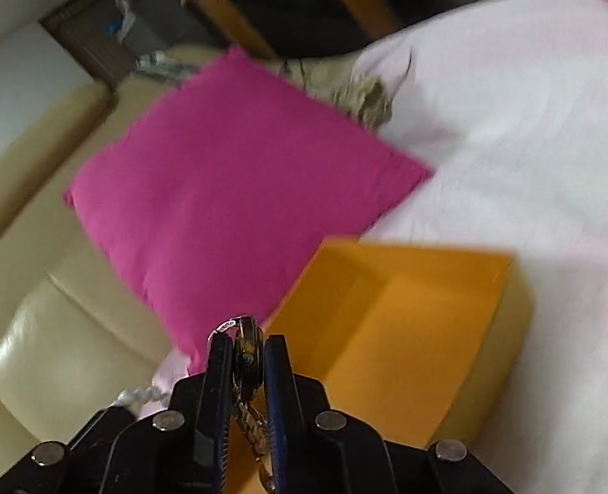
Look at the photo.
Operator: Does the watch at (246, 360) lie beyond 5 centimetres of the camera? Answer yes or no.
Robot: yes
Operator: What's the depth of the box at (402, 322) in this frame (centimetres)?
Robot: 32.5 centimetres
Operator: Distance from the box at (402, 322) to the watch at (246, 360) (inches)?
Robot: 9.2 inches
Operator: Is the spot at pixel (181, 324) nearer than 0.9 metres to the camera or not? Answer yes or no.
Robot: yes
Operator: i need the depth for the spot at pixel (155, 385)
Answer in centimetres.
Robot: 48.9 centimetres
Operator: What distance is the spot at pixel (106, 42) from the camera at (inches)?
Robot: 142.5 inches
